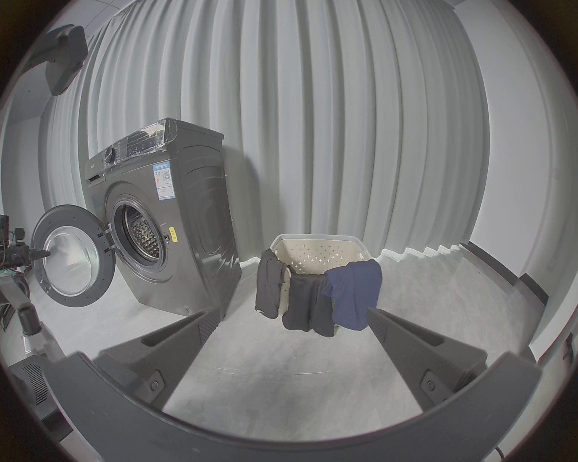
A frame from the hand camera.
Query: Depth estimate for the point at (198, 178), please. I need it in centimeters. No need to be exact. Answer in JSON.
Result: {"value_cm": 51}
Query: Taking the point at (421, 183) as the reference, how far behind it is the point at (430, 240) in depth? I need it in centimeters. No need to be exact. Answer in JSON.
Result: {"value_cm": 24}
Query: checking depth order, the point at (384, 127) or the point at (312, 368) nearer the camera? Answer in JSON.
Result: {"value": "point at (312, 368)"}
